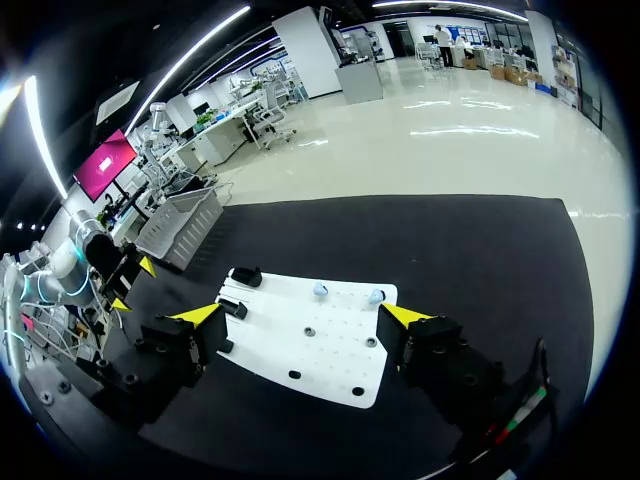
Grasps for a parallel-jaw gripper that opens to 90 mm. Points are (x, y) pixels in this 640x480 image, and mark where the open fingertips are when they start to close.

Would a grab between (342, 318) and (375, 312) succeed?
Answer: No

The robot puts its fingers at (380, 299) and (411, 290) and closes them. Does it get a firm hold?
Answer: No

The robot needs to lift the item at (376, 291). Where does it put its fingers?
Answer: [[362, 305], [394, 296]]

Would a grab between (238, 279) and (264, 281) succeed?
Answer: No

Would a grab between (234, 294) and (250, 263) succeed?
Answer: Yes

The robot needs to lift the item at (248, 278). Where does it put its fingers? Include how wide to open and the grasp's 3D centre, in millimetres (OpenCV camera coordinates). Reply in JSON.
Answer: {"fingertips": [[229, 291], [267, 269]], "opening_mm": 82, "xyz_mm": [-104, 81, 348]}

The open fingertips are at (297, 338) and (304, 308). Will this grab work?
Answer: No

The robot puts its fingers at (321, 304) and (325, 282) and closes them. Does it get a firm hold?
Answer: Yes

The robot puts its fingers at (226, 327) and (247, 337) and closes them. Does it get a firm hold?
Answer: No

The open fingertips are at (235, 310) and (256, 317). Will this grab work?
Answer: Yes

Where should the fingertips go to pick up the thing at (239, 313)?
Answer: [[237, 326], [253, 301]]

